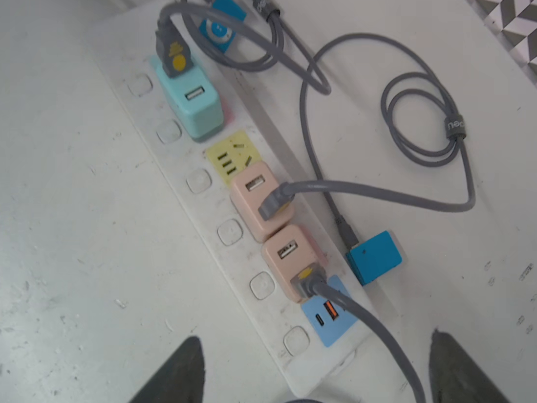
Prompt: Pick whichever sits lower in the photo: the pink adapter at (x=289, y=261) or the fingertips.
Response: The fingertips.

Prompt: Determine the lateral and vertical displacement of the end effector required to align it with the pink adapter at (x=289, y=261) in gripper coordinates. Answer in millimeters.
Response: Left 11 mm and down 66 mm.

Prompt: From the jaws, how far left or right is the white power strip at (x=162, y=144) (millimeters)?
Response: Left 106 mm.

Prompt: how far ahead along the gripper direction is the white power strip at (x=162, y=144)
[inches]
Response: 6.4 in.

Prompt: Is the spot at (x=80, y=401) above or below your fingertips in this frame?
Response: Below.

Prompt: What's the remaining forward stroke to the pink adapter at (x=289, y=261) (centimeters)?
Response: 11.0 cm.

